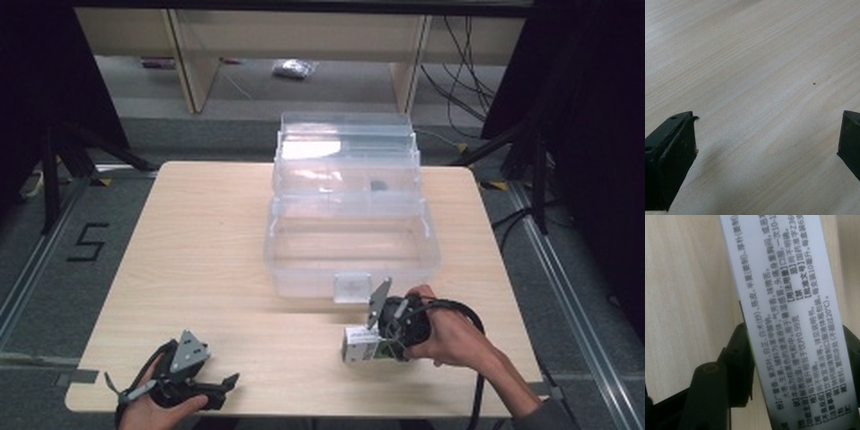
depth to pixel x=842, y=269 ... 14.5 cm
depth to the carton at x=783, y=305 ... 7.7 cm
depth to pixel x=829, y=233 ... 14.2 cm
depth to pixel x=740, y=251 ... 7.5 cm
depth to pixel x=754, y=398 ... 16.0 cm
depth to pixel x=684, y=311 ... 15.2 cm
